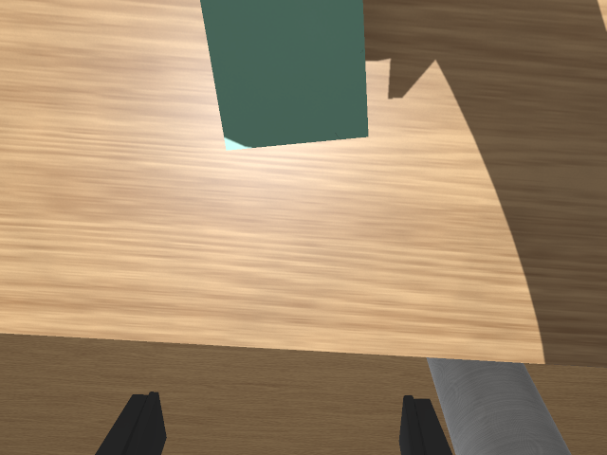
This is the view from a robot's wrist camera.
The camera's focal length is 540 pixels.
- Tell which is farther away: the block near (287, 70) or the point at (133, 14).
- The point at (133, 14) is farther.
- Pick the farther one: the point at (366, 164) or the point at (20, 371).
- The point at (20, 371).
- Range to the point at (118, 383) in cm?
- 147.1 cm, roughly.
